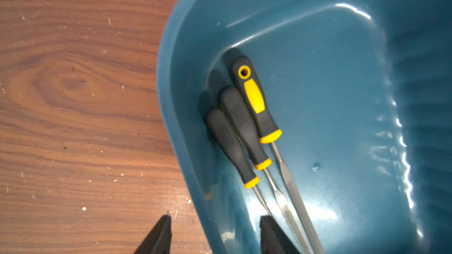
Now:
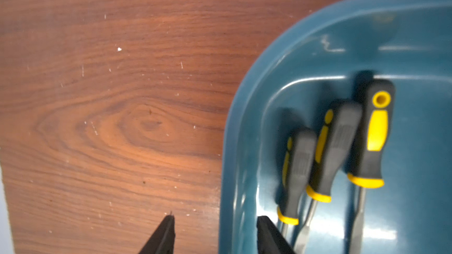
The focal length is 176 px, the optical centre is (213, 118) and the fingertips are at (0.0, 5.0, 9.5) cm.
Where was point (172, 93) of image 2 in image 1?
[98, 49]
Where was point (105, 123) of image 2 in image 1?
[16, 79]
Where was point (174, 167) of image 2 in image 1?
[100, 129]
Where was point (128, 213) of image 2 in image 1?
[45, 184]
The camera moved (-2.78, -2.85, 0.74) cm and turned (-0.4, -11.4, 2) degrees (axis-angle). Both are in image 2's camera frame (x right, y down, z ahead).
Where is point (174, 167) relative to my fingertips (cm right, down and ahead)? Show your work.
Match in image 1: (100, 129)
Lens distortion: small
Without the rotation = (100, 129) rotated by (0.4, 11.4, -2) degrees = (145, 130)
Disparity in y = 130 - 167 = -37 px
Pixels from centre = 130 - 118 = 12 px
Depth = (focal length · move down - pixels from centre · move ahead) / disparity = (176 · (-2.85) - 12 · 0.74) / (-37) = (-501.6 - 8.88) / (-37) = -510.48 / (-37) = 13.8 cm
Right of the camera ≈ -3.0 cm
Down from the camera ≈ 3.5 cm
From the fingertips = (right, down, depth) - fingertips = (-3.0, 3.5, 13.8) - (0.0, 5.0, 9.5) = (-3.0, -1.5, 4.3) cm
Would the fingertips close on that exact spot? no
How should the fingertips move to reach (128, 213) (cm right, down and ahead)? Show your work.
Match in image 1: (45, 184)
Lens distortion: small
Without the rotation = (45, 184) rotated by (0.4, 11.4, -2) degrees = (104, 178)
Disparity in y = 178 - 213 = -35 px
Pixels from centre = 178 - 118 = 60 px
Depth = (focal length · move down - pixels from centre · move ahead) / disparity = (176 · (-2.85) - 60 · 0.74) / (-35) = (-501.6 - 44.4) / (-35) = -546 / (-35) = 15.6 cm
Right of the camera ≈ -7.5 cm
Down from the camera ≈ 7.8 cm
From the fingertips = (right, down, depth) - fingertips = (-7.5, 7.8, 15.6) - (0.0, 5.0, 9.5) = (-7.5, 2.8, 6.1) cm
Would the fingertips close on that exact spot? no
